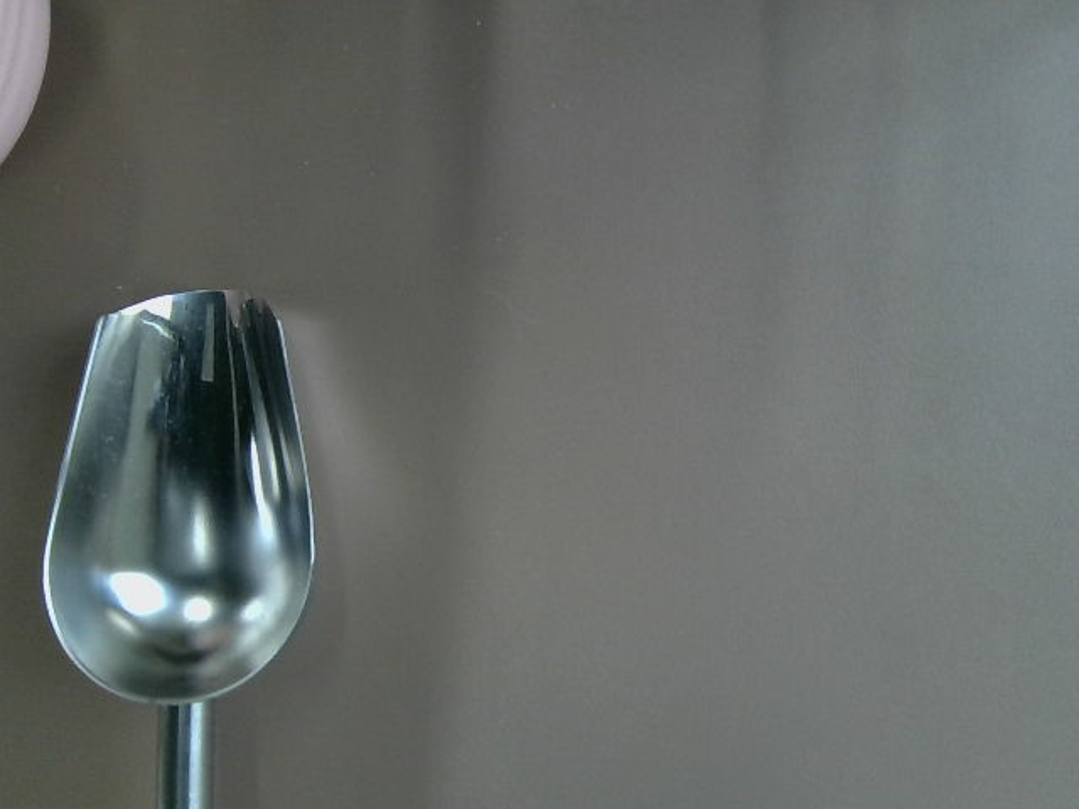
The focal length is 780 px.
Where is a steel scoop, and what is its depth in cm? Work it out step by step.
Location: (181, 546)
Opposite edges: (151, 699), (230, 292)
Size in pixels = sqrt((230 - 151)^2 + (699 - 292)^2) = 415 px
Actual size ≈ 14.6 cm
Depth = focal length * actual size / size in pixels = 780 * 14.6 / 415 = 27.4 cm
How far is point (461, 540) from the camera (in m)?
0.303
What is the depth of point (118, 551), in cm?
28.0
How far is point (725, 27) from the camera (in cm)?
28.3
